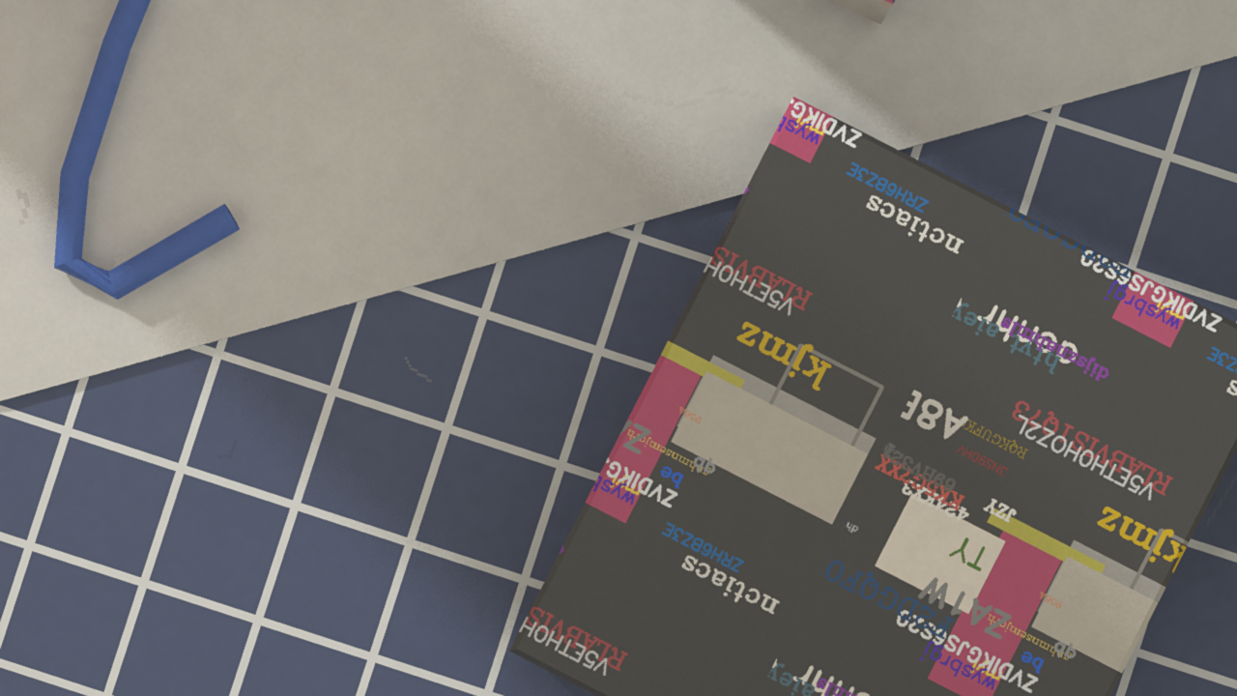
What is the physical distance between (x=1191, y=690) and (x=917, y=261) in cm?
8.1

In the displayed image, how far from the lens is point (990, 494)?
2.121ft

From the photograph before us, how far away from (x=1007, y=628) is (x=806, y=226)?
6.4 centimetres

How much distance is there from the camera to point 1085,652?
64.6 cm

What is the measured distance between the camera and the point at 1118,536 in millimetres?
646

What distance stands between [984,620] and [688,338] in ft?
0.19

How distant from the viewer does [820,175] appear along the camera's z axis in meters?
0.65

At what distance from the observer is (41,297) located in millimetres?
675

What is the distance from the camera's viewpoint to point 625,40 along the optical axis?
675mm

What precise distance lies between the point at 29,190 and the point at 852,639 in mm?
141

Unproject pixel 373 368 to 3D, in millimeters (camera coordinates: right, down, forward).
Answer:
(-37, 3, 676)

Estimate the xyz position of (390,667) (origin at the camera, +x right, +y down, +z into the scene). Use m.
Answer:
(-0.034, 0.048, 0.675)

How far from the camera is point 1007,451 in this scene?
0.65m

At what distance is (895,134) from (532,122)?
5.4cm

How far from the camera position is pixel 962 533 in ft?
2.12

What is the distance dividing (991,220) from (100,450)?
138 millimetres

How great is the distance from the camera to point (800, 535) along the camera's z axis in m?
0.65

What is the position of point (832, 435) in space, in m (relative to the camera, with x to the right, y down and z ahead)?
(0.031, 0.012, 0.647)
